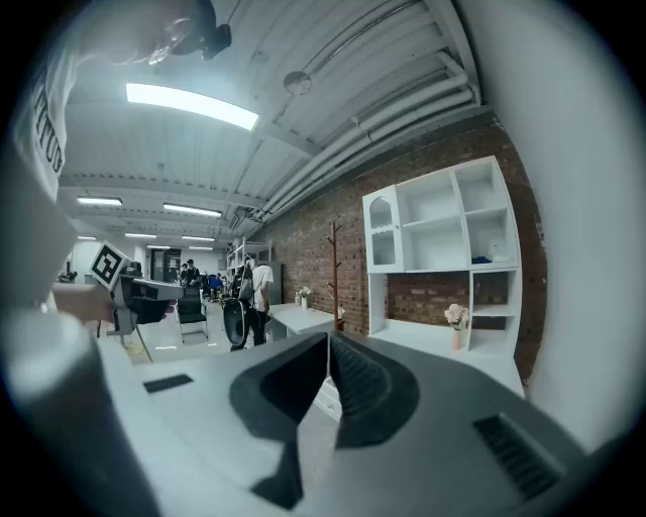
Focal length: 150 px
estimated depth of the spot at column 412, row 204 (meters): 1.16
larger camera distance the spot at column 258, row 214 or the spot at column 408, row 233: spot at column 258, row 214
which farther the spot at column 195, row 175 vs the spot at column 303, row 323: spot at column 195, row 175
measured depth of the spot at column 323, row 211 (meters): 2.15
